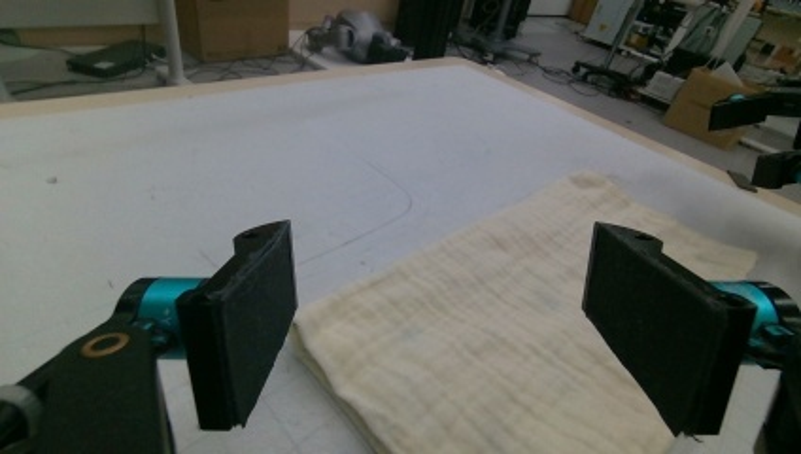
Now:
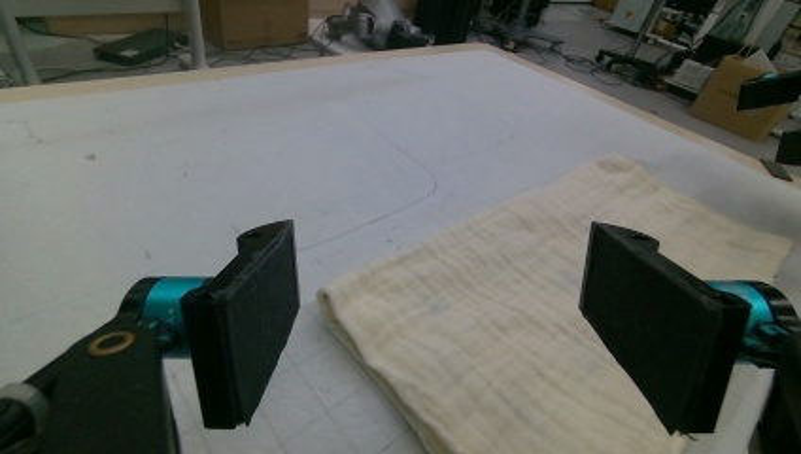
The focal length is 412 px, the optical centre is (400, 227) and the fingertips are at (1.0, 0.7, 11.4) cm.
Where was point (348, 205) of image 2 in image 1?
[321, 226]
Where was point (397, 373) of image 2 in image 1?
[367, 403]
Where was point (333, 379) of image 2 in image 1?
[302, 411]
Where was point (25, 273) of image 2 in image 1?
out of view
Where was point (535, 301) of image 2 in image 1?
[508, 323]
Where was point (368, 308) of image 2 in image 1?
[338, 335]
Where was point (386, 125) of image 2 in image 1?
[362, 143]
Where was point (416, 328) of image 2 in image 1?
[388, 355]
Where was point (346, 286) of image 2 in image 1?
[316, 313]
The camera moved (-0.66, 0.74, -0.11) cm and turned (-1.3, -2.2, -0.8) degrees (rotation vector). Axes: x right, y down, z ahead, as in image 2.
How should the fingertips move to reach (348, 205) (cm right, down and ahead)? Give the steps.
Match in image 1: (321, 226)
Lens distortion: small
Corrected for the turn = (321, 226) rotated by (1.3, 2.2, 0.8) degrees = (337, 216)
Shift in x = 337 - 348 = -11 px
Pixels from centre = 337 - 400 = -63 px
Depth = (focal length * move right - pixels from centre * move ahead) / shift = (412 * (-0.66) - (-63) * (-0.11)) / (-11) = (-271.92 - 6.93) / (-11) = -278.85 / (-11) = 25.4 cm
Right of the camera = (x - centre x) * depth / focal length = (348 - 400) * 25.4 / 412 = -3.2 cm
Down from the camera = (y - centre y) * depth / focal length = (205 - 227) * 25.4 / 412 = -1.4 cm
Offset = (right, down, depth) - fingertips = (-3.2, -1.4, 25.4) - (1.0, 0.7, 11.4) = (-4.2, -2.1, 14.0) cm
Is that point where the fingertips would close? no
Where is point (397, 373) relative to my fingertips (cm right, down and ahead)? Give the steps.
Match in image 1: (367, 403)
Lens distortion: small
Corrected for the turn = (367, 403) rotated by (1.3, 2.2, 0.8) degrees = (381, 391)
Shift in y = 391 - 373 = 18 px
Pixels from centre = 391 - 227 = 164 px
Depth = (focal length * move down - pixels from centre * move ahead) / shift = (412 * 0.74 - 164 * (-0.11)) / 18 = (304.88 - (-18.04)) / 18 = 322.92 / 18 = 17.9 cm
Right of the camera = (x - centre x) * depth / focal length = (397 - 400) * 17.9 / 412 = -0.1 cm
Down from the camera = (y - centre y) * depth / focal length = (373 - 227) * 17.9 / 412 = 6.3 cm
Offset = (right, down, depth) - fingertips = (-0.1, 6.3, 17.9) - (1.0, 0.7, 11.4) = (-1.1, 5.6, 6.5) cm
Is that point where the fingertips would close? no
